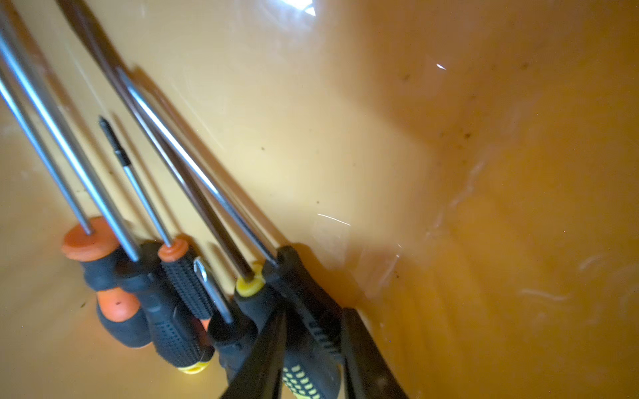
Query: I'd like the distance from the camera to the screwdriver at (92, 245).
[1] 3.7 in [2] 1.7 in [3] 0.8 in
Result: [1] 3.7 in
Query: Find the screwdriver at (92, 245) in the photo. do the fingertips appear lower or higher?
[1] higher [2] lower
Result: [2] lower
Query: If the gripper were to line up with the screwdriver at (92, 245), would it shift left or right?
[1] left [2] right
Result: [1] left
